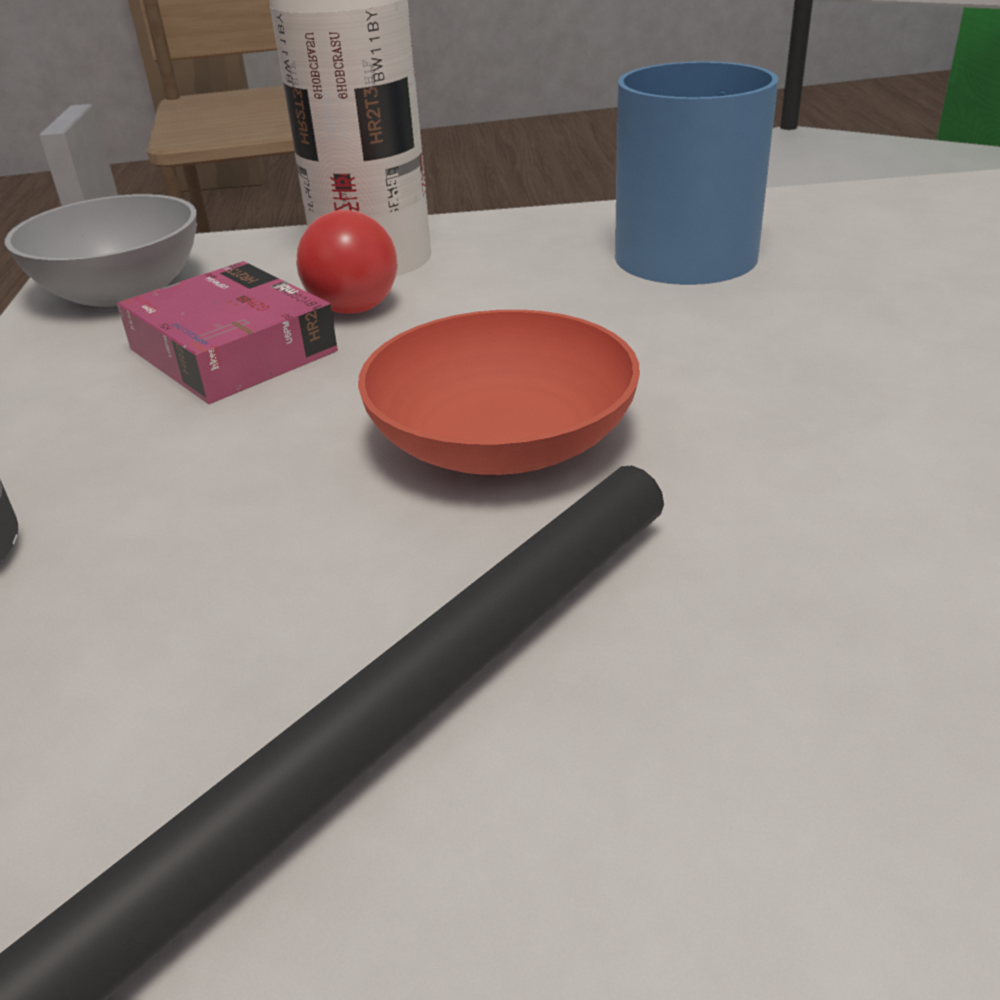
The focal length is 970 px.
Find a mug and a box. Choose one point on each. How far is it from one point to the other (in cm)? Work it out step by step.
Mug: pixel (692, 170), depth ≈ 53.1 cm
Box: pixel (228, 329), depth ≈ 48.4 cm
Gap in the image plane ≈ 25.9 cm
Depth gap = 53.1 - 48.4 = 4.7 cm
Straight-line distance = sqrt(gap in the image plane^2 + depth gap^2) = sqrt(25.9^2 + 4.7^2) = 26.3 cm
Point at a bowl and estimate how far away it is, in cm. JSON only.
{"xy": [499, 389], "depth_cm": 47.0}
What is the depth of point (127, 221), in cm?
62.8
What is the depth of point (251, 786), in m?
0.259
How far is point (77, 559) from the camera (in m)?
0.385
